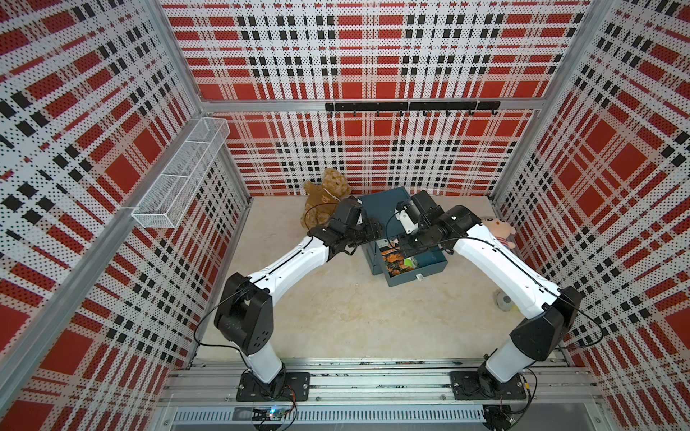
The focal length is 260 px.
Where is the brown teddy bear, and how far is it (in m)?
(323, 198), 1.120 m
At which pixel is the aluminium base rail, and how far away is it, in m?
(349, 379), 0.775 m
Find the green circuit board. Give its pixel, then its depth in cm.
(258, 415), 73.1 cm
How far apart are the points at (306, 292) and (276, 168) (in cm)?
57.2
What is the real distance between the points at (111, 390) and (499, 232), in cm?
123.5
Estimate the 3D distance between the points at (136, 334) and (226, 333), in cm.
38.0
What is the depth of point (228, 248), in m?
1.120
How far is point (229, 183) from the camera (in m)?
1.152
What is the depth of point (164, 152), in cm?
76.2
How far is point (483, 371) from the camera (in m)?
0.665
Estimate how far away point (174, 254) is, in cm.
80.3
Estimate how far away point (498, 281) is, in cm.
48.2
